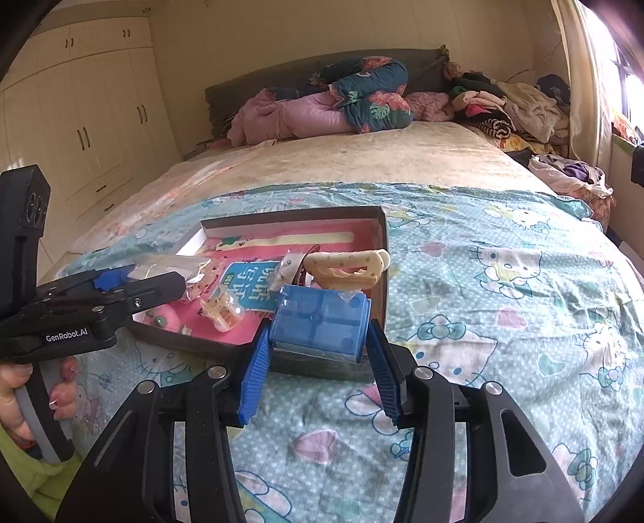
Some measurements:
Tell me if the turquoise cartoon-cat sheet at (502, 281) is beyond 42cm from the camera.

No

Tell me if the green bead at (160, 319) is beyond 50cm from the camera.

No

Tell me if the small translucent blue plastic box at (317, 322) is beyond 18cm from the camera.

No

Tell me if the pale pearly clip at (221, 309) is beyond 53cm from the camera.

No

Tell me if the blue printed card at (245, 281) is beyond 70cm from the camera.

No

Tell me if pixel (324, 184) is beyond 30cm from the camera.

Yes

